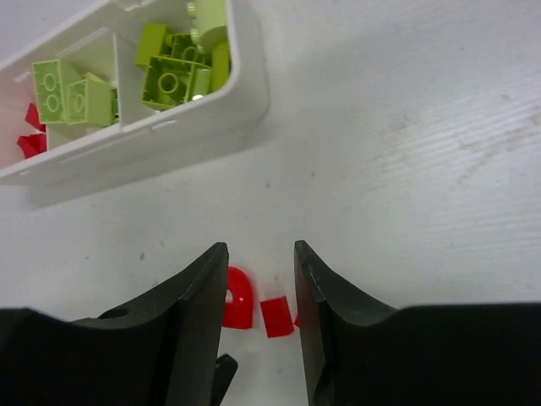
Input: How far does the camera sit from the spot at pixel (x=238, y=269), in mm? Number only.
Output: 238
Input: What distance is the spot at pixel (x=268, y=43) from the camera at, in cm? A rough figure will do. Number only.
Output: 24
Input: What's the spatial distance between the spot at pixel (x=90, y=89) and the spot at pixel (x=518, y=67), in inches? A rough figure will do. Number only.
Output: 11
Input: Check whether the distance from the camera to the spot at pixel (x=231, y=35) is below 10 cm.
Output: no
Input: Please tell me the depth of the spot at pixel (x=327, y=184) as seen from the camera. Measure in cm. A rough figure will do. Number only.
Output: 21
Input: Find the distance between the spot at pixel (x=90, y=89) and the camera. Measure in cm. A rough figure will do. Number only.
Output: 24
